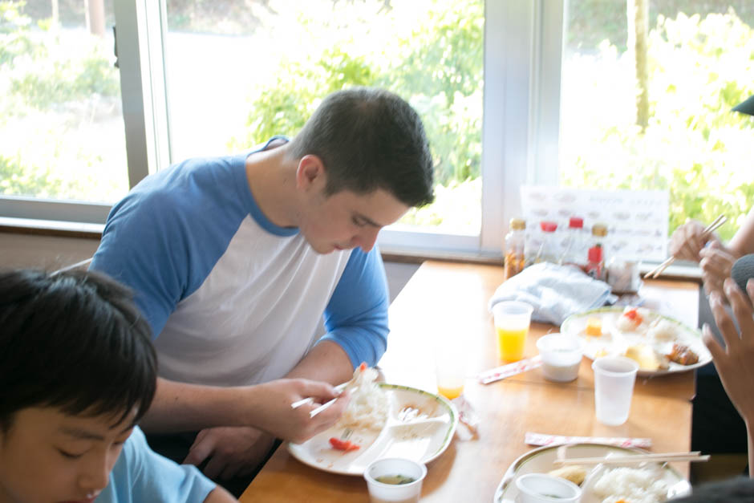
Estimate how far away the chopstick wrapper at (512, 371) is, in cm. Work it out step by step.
Edges: (478, 381), (540, 359)
Physical size ~ 14.1 cm
Size in the image = sqrt((540 - 478)**2 + (381 - 359)**2) = 66 px
Focal length ~ 730 px
Distance from the camera = focal length * physical size / size in the image = 730 * 14.1 / 66 = 156.0 cm
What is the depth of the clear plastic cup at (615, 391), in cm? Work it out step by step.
Edges: (615, 356), (615, 426)
Physical size ~ 12.5 cm
Size in the image = 426 - 356 = 70 px
Distance from the camera = focal length * physical size / size in the image = 730 * 12.5 / 70 = 130.4 cm
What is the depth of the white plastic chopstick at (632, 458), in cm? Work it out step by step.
Edges: (557, 461), (709, 455)
Physical size ~ 23.0 cm
Size in the image = sqrt((709 - 557)**2 + (461 - 455)**2) = 152 px
Distance from the camera = focal length * physical size / size in the image = 730 * 23.0 / 152 = 110.5 cm
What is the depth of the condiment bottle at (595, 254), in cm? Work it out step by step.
Edges: (599, 223), (594, 278)
Physical size ~ 15.6 cm
Size in the image = sqrt((599 - 594)**2 + (278 - 223)**2) = 55 px
Distance from the camera = focal length * physical size / size in the image = 730 * 15.6 / 55 = 207.1 cm
